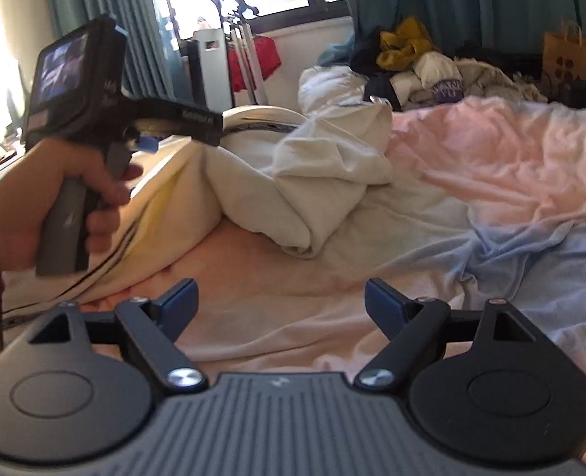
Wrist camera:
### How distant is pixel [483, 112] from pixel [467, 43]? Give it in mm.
about 1073 millimetres

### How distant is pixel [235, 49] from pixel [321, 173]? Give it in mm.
about 1220 millimetres

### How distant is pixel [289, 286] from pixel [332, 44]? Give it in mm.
about 1380 millimetres

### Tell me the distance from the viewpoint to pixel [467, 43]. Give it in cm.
about 115.4 centimetres

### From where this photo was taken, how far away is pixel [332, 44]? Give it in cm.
about 133.3 centimetres

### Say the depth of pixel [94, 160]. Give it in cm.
about 18.7 centimetres

